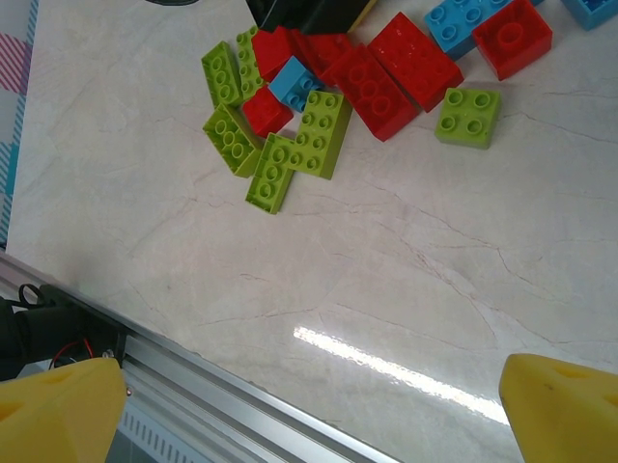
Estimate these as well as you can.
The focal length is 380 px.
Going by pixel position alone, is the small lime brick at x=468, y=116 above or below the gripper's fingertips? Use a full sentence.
In the picture, the small lime brick at x=468, y=116 is above the gripper's fingertips.
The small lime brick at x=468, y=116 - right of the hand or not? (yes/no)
Yes
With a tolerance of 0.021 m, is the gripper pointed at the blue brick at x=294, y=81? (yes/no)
No
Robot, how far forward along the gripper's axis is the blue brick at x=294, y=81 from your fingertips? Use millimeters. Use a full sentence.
The fingertips would come level with the blue brick at x=294, y=81 after a forward move of 244 mm.
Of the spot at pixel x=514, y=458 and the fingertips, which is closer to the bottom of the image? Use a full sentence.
The spot at pixel x=514, y=458 is nearer the bottom of the image than the fingertips.
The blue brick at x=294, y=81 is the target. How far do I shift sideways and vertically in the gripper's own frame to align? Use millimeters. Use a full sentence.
The gripper should go 10 mm to the left and 49 mm up.
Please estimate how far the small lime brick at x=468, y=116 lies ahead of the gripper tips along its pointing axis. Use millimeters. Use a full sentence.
Along the gripper's pointing direction, the small lime brick at x=468, y=116 lies ahead of the fingertips by 175 mm.
